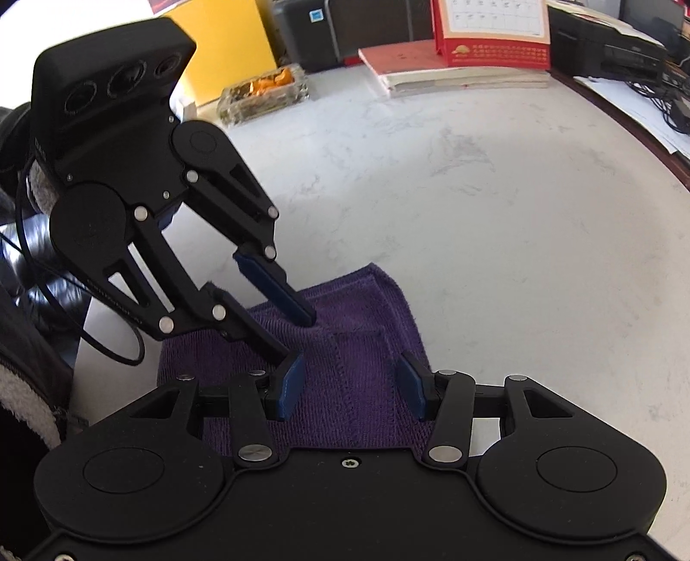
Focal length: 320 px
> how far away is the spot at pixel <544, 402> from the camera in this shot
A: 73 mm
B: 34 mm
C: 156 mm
A
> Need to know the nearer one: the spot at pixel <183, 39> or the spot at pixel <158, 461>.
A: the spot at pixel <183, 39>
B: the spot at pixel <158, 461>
B
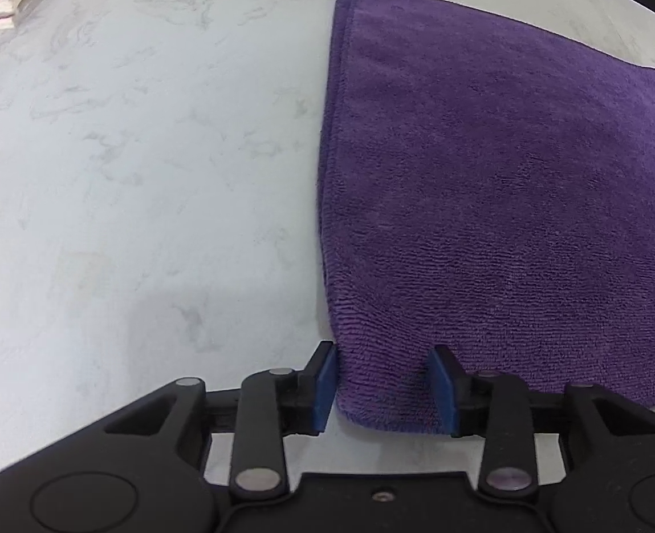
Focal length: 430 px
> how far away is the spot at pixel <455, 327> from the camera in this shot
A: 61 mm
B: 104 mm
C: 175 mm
C
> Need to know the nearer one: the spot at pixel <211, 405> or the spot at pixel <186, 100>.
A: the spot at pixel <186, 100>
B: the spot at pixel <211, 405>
B
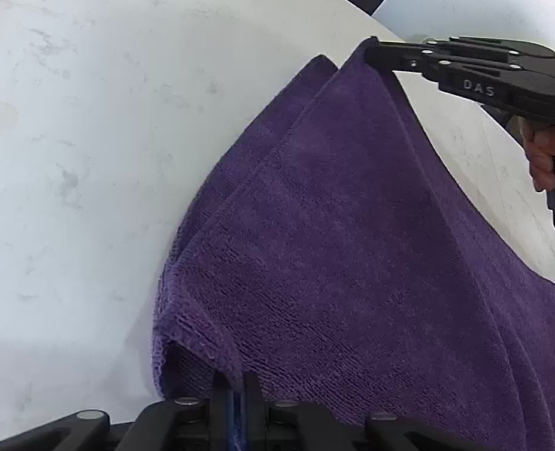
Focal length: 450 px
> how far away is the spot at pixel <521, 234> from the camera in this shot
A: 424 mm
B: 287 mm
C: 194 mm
A
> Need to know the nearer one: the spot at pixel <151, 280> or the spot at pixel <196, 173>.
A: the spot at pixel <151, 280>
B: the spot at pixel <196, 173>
A
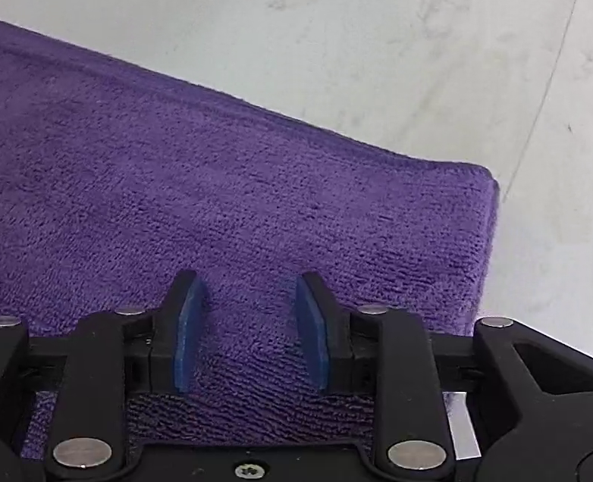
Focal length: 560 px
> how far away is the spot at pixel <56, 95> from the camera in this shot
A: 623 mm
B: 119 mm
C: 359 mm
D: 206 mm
D
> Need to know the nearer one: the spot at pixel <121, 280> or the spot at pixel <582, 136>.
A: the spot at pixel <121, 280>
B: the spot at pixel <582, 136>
A
